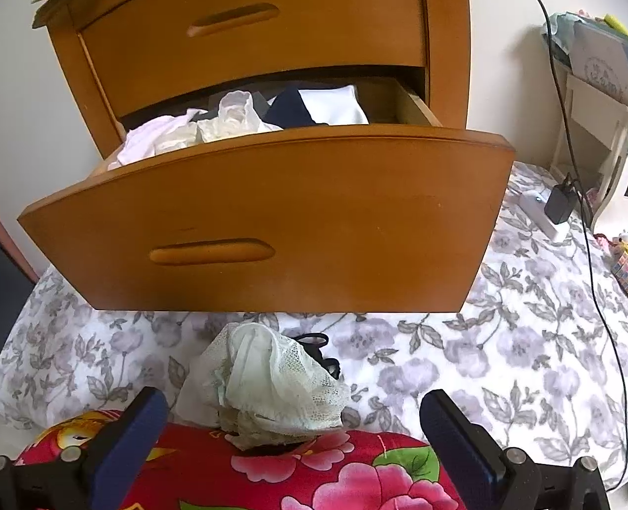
What distance separates the spot at x=211, y=63 from the camera (mm)? No need to be exact. Answer in JSON.

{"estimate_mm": 272}

What distance separates the spot at x=220, y=326 from the camera (mm)? No need to be exact. Answer in JSON.

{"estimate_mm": 384}

What distance separates the spot at x=325, y=194 from the camera (mm)? No need to be exact. Answer in JSON.

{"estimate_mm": 163}

What distance separates the spot at x=136, y=84 from the camera (mm)? No need to be exact. Answer in JSON.

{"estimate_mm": 281}

What distance separates the spot at x=90, y=381 from the camera (mm)? No need to be exact. Answer in JSON.

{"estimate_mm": 335}

What distance separates the spot at x=477, y=417 from the camera (mm)? No need to be exact. Answer in JSON.

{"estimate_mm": 262}

I'd like the distance from the camera to the spot at x=336, y=251. Use mm. No need to be exact. Answer in JSON.

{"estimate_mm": 192}

Give an estimate of the distance between the spot at x=220, y=326 and the spot at x=136, y=84. Use mm. No need to be exact. Answer in JSON.

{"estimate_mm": 338}

